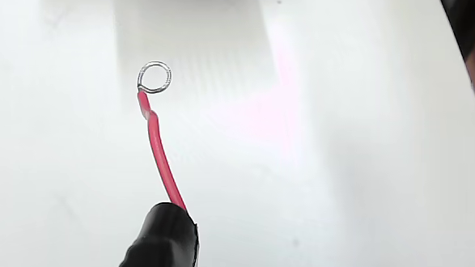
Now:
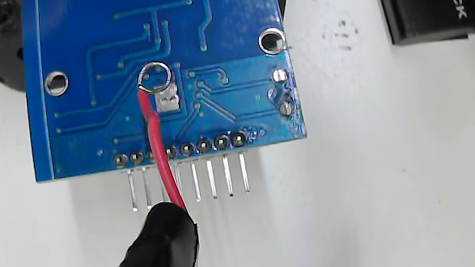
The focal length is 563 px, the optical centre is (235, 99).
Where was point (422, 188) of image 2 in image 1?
[388, 53]
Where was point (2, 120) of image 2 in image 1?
[68, 5]
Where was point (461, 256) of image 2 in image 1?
[427, 106]
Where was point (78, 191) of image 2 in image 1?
[123, 48]
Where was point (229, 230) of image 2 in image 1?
[239, 73]
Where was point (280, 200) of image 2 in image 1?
[278, 54]
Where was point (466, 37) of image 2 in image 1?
out of view
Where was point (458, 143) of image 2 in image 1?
[414, 27]
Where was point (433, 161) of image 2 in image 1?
[395, 36]
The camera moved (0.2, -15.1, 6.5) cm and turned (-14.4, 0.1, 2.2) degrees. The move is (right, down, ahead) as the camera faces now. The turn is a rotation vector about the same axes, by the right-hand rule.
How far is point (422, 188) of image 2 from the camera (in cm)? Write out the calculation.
Match in image 1: (388, 53)
Lens distortion: too large to triangulate
Depth ≈ 24.0 cm
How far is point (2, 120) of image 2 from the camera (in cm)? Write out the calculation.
Match in image 1: (68, 5)
Lens distortion: too large to triangulate
Depth ≈ 25.4 cm
